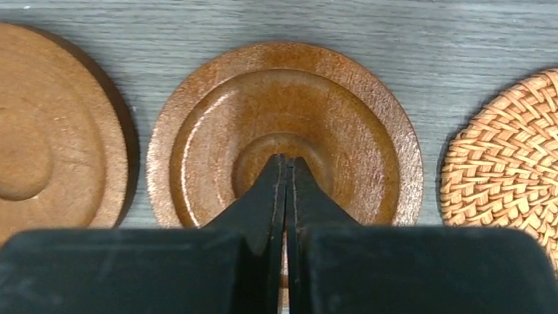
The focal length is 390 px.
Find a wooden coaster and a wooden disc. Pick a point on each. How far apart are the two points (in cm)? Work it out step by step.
Wooden coaster: pixel (59, 138), depth ≈ 16.0 cm
Wooden disc: pixel (268, 98), depth ≈ 14.9 cm
Offset in the image plane ≈ 8.8 cm
Depth offset = 16.0 - 14.9 = 1.1 cm
Distance = sqrt(offset in the image plane^2 + depth offset^2) = sqrt(8.8^2 + 1.1^2) = 8.9 cm
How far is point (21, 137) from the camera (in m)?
0.164
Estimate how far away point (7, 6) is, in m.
0.160
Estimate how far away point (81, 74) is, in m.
0.152
